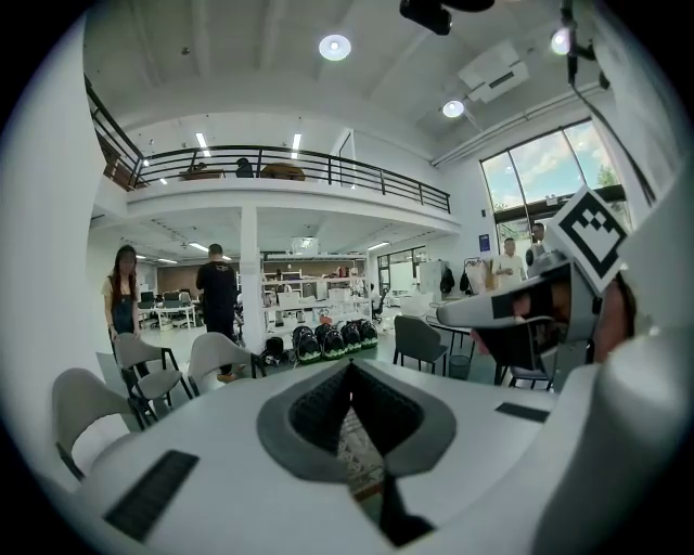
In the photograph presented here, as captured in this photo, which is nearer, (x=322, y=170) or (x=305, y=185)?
(x=305, y=185)

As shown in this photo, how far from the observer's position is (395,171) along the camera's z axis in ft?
12.346

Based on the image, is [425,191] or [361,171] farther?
[425,191]

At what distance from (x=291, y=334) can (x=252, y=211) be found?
7.002ft

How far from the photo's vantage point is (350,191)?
2.789 meters

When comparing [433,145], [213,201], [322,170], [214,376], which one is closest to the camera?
[214,376]

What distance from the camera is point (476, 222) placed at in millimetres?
3700

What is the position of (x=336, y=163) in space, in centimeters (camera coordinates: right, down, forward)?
(-20.4, -255.9, 322.0)

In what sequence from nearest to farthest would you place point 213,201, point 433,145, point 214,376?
point 214,376 < point 213,201 < point 433,145

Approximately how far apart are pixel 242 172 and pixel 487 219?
5831 millimetres

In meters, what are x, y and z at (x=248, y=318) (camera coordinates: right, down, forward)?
(-1.450, 0.614, 2.201)

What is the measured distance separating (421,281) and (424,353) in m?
4.385

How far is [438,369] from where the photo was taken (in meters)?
1.731

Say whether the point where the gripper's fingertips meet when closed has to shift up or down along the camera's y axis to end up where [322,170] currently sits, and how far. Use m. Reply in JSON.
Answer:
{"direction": "up", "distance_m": 2.159}

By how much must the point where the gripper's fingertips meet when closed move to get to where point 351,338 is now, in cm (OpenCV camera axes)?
(8.3, 87.4, 225.4)

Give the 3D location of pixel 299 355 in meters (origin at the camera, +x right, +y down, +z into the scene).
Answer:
(-0.621, 1.055, 2.045)

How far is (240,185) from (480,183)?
5675 millimetres

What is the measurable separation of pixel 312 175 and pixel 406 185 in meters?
2.290

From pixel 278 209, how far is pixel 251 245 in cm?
74.9

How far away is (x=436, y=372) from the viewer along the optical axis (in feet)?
5.491

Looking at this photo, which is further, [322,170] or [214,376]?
[322,170]

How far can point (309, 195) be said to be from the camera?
258.5 cm

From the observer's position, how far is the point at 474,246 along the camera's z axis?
3.824 metres

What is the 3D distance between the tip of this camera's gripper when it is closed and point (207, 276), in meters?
2.073

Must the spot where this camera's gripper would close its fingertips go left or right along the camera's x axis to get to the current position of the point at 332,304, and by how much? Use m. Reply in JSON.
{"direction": "left", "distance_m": 0.242}

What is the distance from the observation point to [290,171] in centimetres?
278.4

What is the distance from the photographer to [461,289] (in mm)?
3905
